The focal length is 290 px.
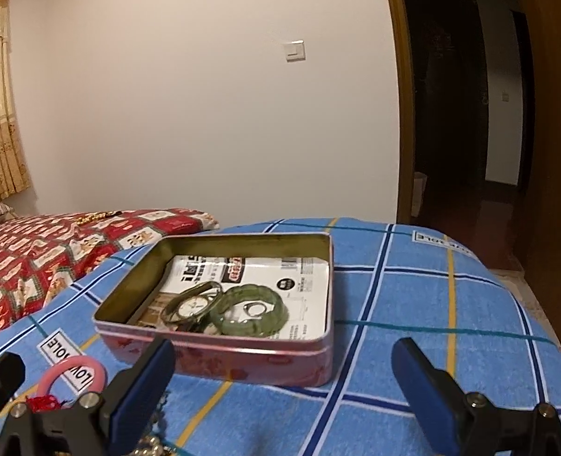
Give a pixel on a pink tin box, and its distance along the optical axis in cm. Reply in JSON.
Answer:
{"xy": [243, 358], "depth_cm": 17.1}

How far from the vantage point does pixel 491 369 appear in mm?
146

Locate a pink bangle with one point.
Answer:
[73, 375]

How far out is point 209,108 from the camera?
4.372 feet

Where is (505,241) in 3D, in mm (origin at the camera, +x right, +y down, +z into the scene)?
(1575, 41, 1536)

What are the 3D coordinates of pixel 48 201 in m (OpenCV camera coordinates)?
(-1.850, -0.278, 1.723)

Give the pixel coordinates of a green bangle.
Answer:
(250, 312)

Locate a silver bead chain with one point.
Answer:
(147,454)

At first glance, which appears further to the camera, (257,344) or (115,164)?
(115,164)

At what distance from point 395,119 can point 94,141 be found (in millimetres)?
1855

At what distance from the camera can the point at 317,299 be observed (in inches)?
10.17

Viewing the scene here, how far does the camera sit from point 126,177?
1663 millimetres

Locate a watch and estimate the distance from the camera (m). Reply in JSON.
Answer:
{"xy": [191, 305], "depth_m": 0.256}

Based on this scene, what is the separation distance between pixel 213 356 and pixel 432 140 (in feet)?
9.343

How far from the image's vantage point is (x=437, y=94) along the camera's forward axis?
2191 millimetres

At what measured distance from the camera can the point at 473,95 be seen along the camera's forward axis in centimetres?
206.4

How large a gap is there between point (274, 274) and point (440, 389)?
24.3 cm

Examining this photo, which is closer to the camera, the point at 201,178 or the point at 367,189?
the point at 367,189

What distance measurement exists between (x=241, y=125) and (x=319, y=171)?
440 millimetres

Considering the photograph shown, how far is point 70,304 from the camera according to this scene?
267 mm

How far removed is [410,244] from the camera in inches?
12.29

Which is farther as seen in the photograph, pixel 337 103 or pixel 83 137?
pixel 83 137
